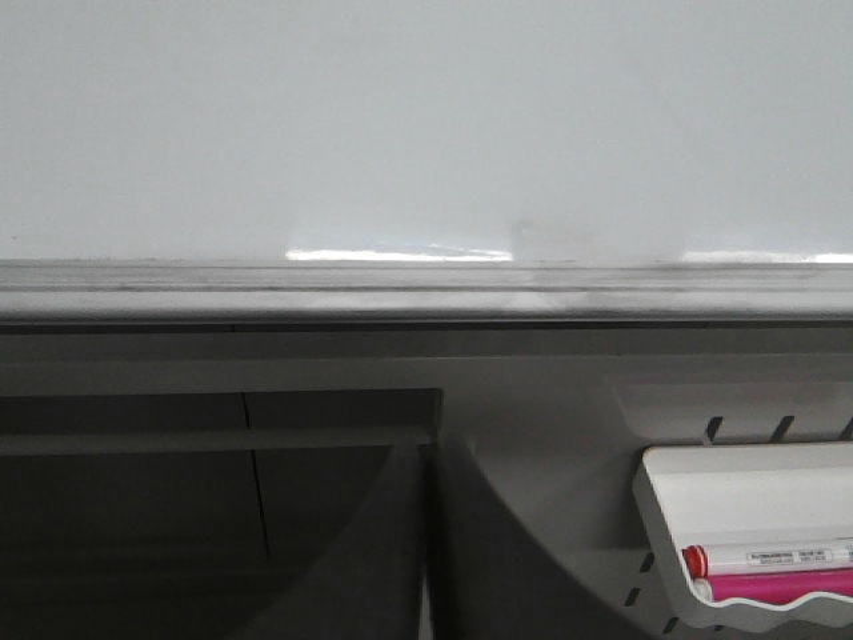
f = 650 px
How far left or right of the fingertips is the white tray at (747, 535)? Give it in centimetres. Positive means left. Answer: -16.4
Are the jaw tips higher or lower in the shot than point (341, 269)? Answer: lower
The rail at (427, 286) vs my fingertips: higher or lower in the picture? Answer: higher
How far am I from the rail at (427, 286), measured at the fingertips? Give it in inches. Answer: 4.8
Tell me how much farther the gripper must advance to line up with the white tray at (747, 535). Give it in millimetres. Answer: 175
